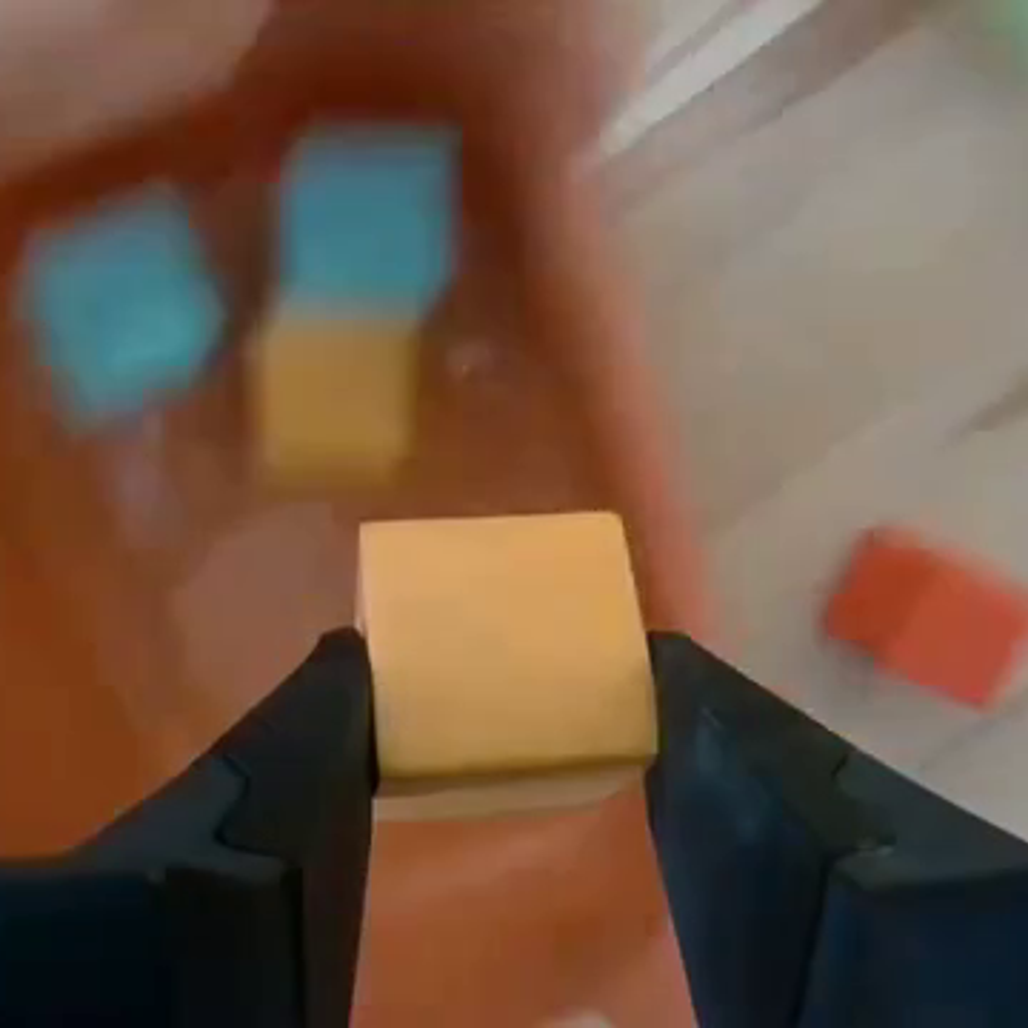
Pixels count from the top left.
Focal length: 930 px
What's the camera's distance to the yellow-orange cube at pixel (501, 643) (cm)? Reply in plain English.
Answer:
The yellow-orange cube at pixel (501, 643) sits 10.2 cm from the camera.
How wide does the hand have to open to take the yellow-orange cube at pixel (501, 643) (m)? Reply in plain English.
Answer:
The real-world width of the yellow-orange cube at pixel (501, 643) is close to 0.030 m.
